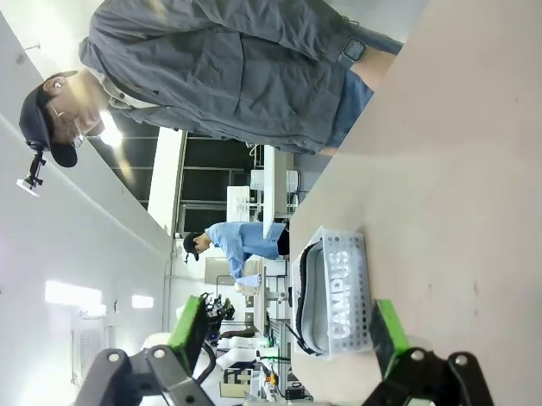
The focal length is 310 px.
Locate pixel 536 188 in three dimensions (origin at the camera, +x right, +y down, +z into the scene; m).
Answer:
(0.192, -0.012, 0.167)

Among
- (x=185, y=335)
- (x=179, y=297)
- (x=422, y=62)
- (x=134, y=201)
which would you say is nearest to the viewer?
(x=185, y=335)

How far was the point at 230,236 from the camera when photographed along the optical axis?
260.4 centimetres

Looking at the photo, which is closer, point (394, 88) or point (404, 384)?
point (404, 384)

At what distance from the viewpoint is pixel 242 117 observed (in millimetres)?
619

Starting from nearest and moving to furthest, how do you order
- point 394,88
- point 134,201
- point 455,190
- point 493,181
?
point 493,181 < point 455,190 < point 394,88 < point 134,201

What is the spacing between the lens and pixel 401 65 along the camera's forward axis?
1.211ft

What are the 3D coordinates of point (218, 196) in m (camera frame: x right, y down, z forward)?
(-1.006, -0.118, 5.951)

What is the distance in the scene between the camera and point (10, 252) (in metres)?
1.588

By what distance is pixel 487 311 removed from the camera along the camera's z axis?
21.0cm

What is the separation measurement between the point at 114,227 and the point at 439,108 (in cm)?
370.7

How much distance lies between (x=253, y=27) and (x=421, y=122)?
318 mm

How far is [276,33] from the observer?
47.0 centimetres

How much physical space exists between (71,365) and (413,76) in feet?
10.243

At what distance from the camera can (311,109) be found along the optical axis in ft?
2.013

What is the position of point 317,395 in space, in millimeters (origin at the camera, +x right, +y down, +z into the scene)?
(122, 504, 704)

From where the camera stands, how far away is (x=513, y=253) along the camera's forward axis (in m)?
0.189

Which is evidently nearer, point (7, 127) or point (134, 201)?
point (7, 127)

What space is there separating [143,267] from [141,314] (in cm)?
70.1

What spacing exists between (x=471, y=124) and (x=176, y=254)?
5793 millimetres

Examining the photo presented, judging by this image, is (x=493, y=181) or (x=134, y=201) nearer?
(x=493, y=181)

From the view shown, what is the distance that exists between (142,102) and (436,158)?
568mm

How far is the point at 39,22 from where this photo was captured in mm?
1810
